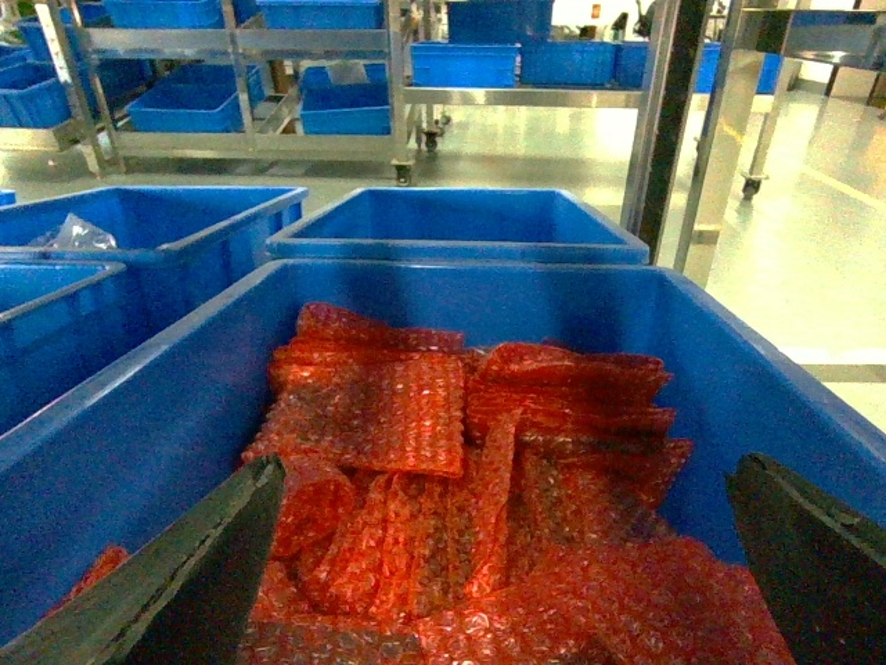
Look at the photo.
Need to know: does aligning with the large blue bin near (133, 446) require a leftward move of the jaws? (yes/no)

yes

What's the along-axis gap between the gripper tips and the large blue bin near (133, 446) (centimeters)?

Estimated 13.0 cm.

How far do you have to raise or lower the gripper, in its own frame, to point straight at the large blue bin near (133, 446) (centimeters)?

Go 10.8 cm down.

